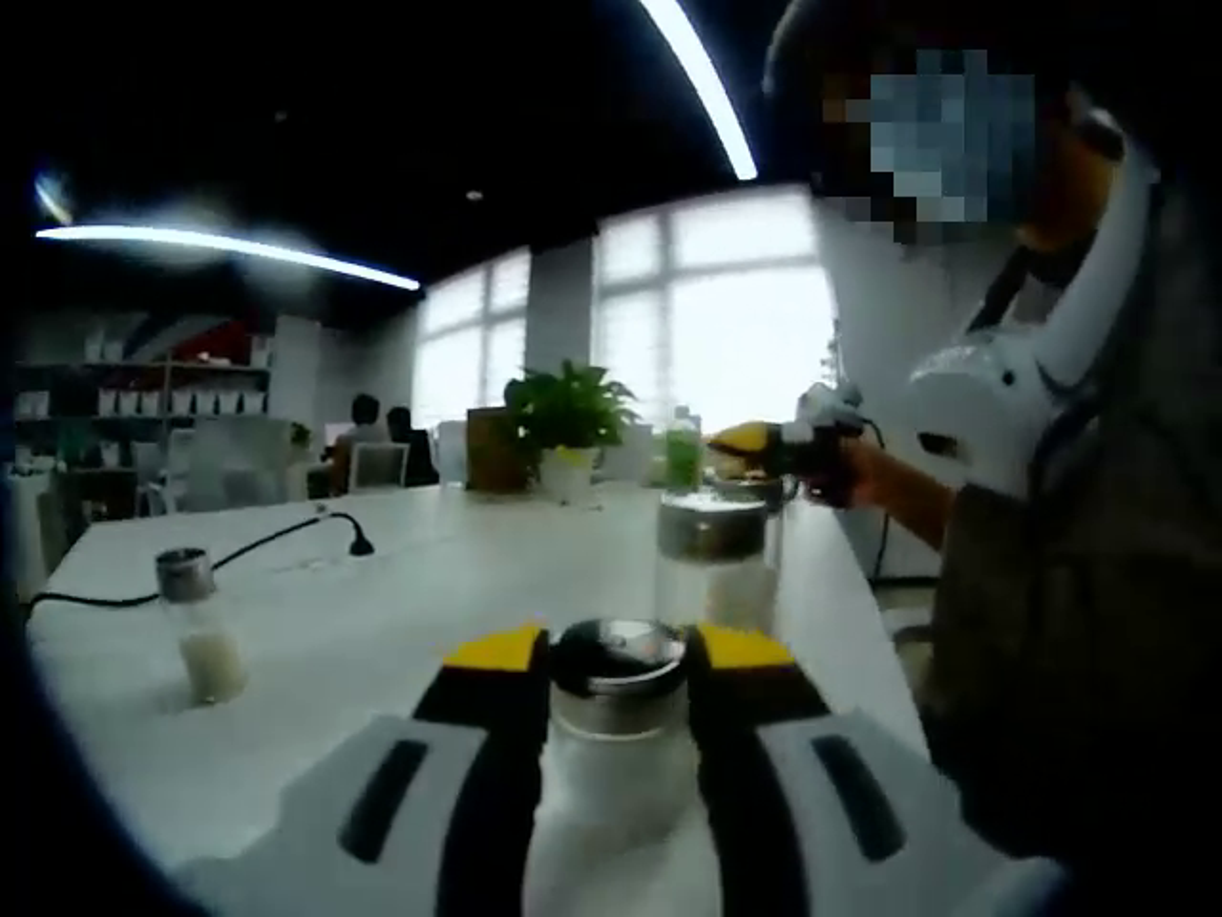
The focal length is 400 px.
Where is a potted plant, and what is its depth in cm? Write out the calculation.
Position in the image: (566, 415)
Edges: (531, 461), (596, 367)
Apparent size = √((596 − 531)² + (461 − 367)²) = 114 px
True size ≈ 31.5 cm
Depth = focal length × true size / apparent size = 400 × 31.5 / 114 = 110.5 cm
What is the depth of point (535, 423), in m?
1.052
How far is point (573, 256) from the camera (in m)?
2.965
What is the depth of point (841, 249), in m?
2.092
